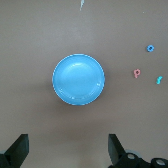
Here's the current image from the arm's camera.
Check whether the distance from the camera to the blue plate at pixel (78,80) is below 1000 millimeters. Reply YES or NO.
YES
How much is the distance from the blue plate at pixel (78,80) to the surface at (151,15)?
362 millimeters
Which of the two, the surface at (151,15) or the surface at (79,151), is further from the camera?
the surface at (79,151)
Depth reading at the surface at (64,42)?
504 millimeters
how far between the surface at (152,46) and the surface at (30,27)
464 millimeters
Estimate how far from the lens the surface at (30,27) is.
480 millimeters
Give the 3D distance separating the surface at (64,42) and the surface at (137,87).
347 millimeters
